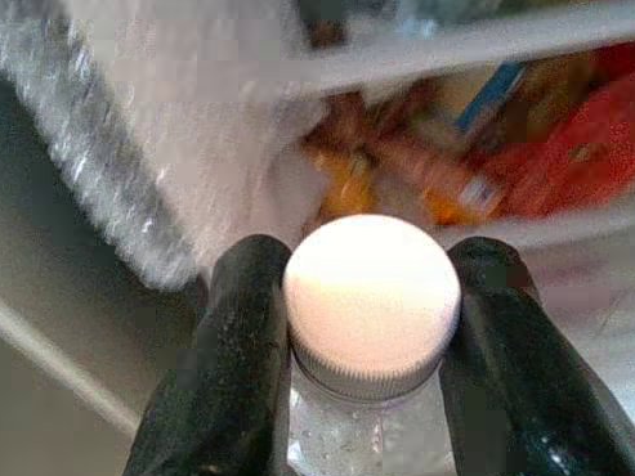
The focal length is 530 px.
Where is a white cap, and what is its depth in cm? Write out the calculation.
Position in the image: (370, 283)
Opposite edges: (371, 215), (371, 399)
Apparent span = 399 − 215 = 184 px
Actual span ≈ 3.0 cm
Depth = focal length × actual span ÷ apparent span = 530 × 3.0 ÷ 184 = 8.6 cm
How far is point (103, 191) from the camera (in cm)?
21.3
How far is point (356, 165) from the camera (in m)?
0.482
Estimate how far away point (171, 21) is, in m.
0.201
